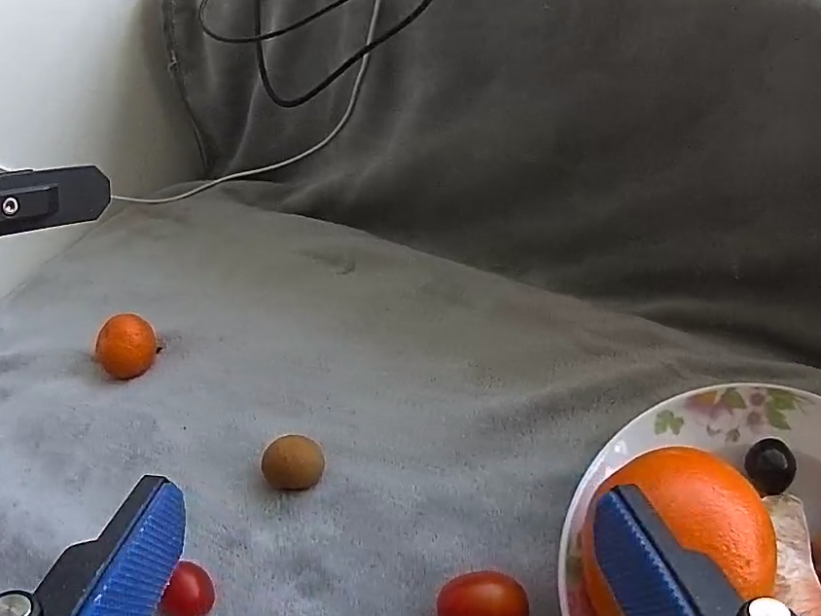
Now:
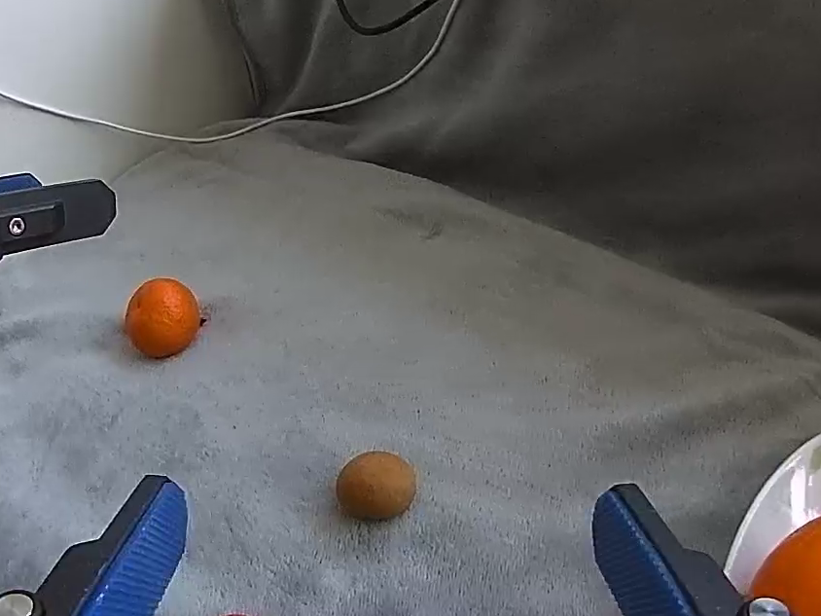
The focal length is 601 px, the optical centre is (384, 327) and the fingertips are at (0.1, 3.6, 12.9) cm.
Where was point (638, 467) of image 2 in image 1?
[508, 442]
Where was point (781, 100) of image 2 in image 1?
[630, 130]
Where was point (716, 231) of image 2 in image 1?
[591, 249]
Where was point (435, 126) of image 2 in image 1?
[352, 180]
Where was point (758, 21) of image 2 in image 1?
[602, 65]
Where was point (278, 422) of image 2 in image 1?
[218, 422]
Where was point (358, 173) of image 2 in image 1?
[288, 223]
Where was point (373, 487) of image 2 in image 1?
[289, 462]
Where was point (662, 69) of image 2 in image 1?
[528, 115]
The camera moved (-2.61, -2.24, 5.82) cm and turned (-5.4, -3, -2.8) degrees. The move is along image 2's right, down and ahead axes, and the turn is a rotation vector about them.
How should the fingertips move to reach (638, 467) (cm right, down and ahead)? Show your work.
Same point in image 1: (508, 442)
Lens distortion: too large to triangulate
Depth ≈ 20.5 cm
Right of the camera ≈ 9.5 cm
Down from the camera ≈ 5.2 cm
Offset = (right, down, depth) - fingertips = (9.5, 5.2, 20.5) - (0.1, 3.6, 12.9) = (9.4, 1.6, 7.6) cm
Between the fingers? no
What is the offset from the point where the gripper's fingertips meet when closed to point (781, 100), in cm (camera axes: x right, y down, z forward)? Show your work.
Same point in image 1: (630, 130)
Lens distortion: too large to triangulate
Depth ≈ 20.8 cm
Right of the camera ≈ 17.5 cm
Down from the camera ≈ -10.0 cm
Offset = (right, down, depth) - fingertips = (17.5, -10.0, 20.8) - (0.1, 3.6, 12.9) = (17.4, -13.6, 7.9) cm
Between the fingers? no
